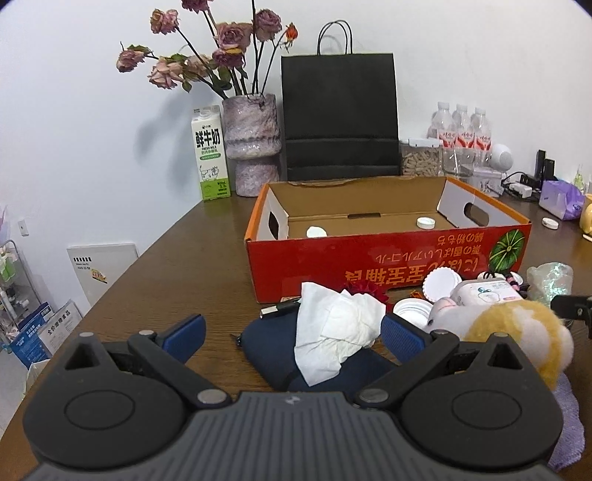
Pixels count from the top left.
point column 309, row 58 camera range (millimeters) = 506
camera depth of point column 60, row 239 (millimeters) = 901
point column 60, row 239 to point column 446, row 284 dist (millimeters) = 1358
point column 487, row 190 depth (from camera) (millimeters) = 558
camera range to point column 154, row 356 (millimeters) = 74
